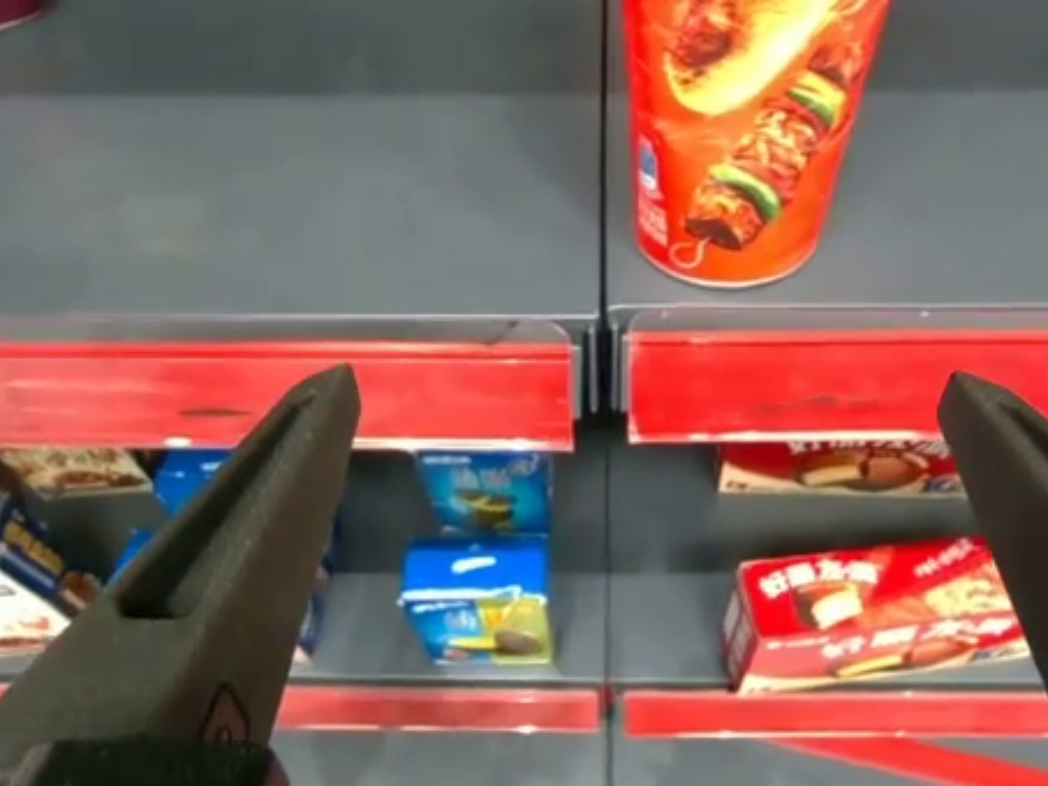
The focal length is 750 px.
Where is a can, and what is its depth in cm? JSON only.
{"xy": [750, 68], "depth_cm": 19.9}
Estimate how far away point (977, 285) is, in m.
0.255
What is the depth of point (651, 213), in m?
0.248
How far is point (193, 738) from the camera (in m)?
0.069
